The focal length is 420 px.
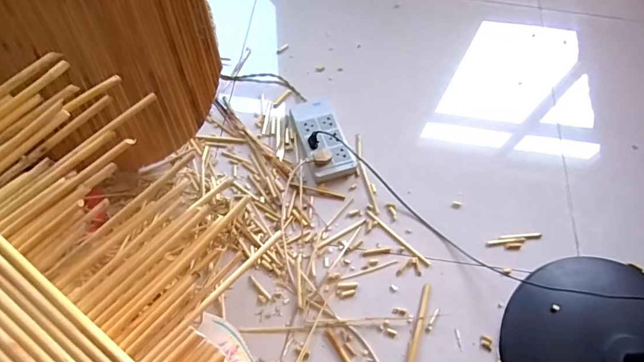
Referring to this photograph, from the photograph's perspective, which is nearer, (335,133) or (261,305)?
(261,305)

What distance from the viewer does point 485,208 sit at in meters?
0.938

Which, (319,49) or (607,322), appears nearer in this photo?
(607,322)

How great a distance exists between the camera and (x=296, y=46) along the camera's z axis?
112.8 cm

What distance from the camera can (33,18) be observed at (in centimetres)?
70.6

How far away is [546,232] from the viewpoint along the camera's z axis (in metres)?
0.930

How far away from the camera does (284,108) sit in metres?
1.020

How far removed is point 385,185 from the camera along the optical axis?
949mm

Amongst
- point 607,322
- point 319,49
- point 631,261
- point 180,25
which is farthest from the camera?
point 319,49

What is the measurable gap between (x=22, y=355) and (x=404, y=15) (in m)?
1.164

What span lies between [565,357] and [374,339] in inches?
13.85

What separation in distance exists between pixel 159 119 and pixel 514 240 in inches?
30.60

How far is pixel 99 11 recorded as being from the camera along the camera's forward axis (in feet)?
2.269

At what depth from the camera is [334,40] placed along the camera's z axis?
1.140 m

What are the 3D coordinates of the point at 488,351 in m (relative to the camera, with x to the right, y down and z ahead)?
(0.315, 0.323, 0.792)

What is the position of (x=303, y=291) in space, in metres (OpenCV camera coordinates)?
(-0.037, 0.217, 0.814)

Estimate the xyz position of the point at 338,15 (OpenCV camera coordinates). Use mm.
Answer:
(44, -449, 1176)

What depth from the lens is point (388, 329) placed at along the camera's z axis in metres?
0.789

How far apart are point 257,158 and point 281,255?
23.7cm

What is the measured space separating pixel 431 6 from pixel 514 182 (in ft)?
1.888

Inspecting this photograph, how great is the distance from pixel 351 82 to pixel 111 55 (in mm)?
567

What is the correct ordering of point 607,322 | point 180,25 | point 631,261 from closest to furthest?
point 180,25 → point 607,322 → point 631,261
